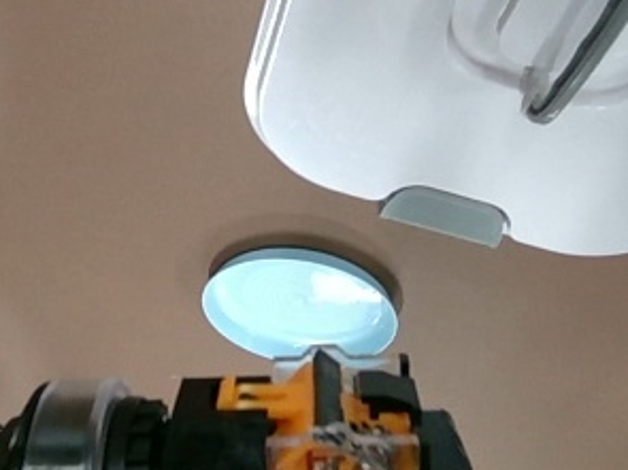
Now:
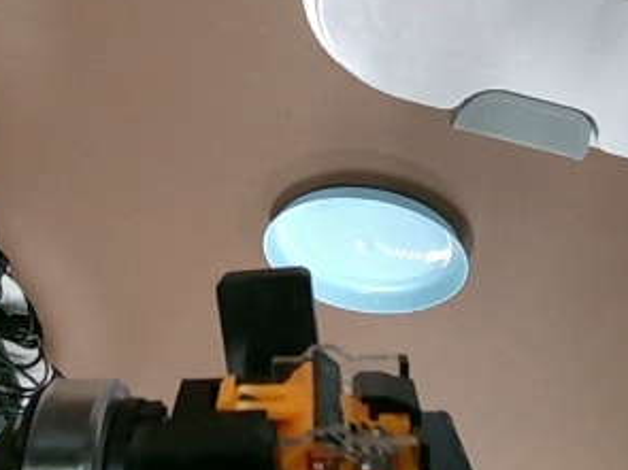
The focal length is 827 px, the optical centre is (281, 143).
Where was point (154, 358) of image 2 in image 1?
hidden
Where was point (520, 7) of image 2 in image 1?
[440, 117]
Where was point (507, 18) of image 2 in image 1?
[429, 126]
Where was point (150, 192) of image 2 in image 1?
[92, 248]
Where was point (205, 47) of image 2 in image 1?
[151, 117]
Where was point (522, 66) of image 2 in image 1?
[442, 167]
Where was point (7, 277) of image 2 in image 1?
out of view
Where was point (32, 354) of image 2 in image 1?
out of view
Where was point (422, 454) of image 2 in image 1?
on the gripper
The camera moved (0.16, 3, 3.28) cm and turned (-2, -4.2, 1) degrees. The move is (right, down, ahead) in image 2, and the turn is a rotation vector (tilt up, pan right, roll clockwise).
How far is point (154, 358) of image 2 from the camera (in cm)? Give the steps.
In image 1: hidden, so can't triangulate
Estimated depth ≈ 102.1 cm
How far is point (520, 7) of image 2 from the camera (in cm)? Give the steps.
In image 1: (440, 117)
Lens distortion: small
Corrected for the turn = (440, 117) rotated by (2, 4.2, -1) degrees = (503, 84)
Parallax in y = 84 - 7 = 77 px
Pixels from centre = 84 - 143 = -59 px
Depth = (focal length × move down - pixels from centre × move ahead) / parallax = (827 × 3 - (-59) × 3.28) / 77 = (2481 - (-193.52)) / 77 = 2674.52 / 77 = 34.7 cm
